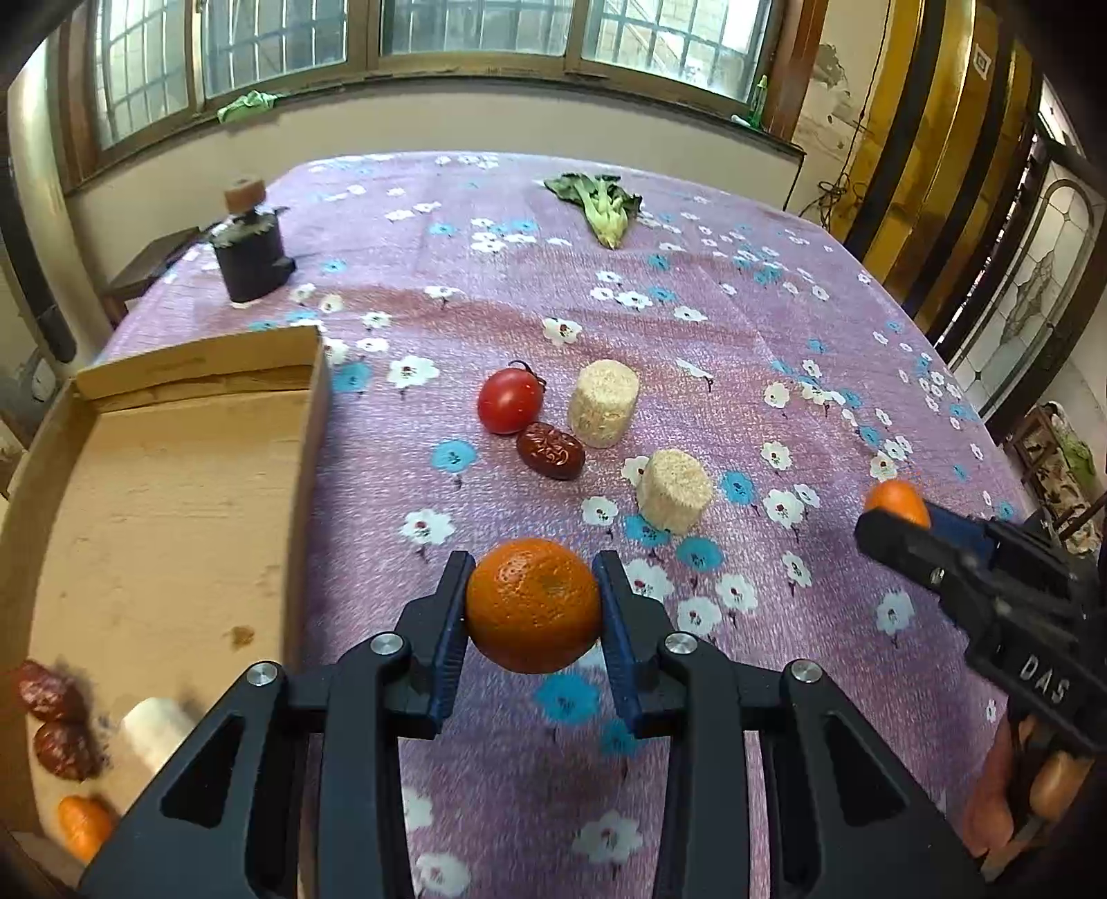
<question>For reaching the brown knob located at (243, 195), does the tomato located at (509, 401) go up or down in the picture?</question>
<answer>Up.</answer>
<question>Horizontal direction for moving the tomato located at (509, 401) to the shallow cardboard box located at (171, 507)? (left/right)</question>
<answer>Left.</answer>
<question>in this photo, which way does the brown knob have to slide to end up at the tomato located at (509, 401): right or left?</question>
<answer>Right.</answer>
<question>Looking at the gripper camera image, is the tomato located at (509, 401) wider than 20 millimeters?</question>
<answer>Yes.</answer>
